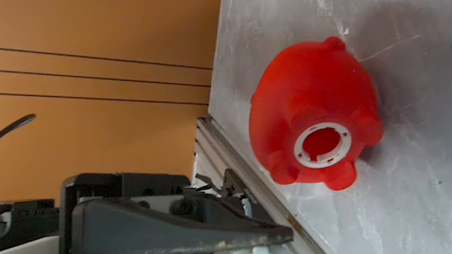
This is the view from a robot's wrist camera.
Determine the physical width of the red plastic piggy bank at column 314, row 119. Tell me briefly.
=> Around 10.4 cm, I'd say.
